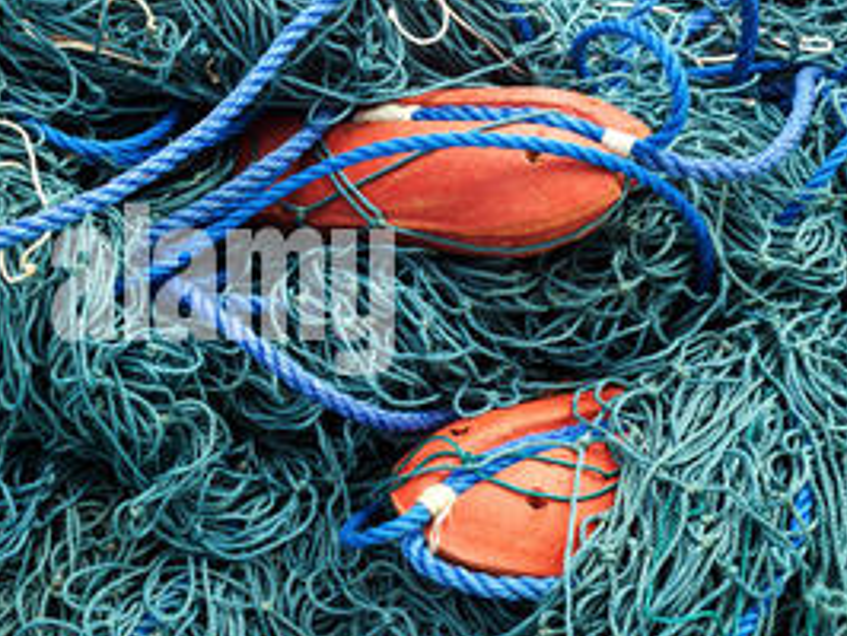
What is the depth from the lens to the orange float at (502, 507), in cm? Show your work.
Opposite edges: (392, 481), (619, 481)
Actual size across the view ≈ 33.0 cm
Apparent size = 619 − 392 = 227 px
Focal length ≈ 1460 px
Distance = focal length × actual size / apparent size = 1460 × 33.0 / 227 = 212.2 cm
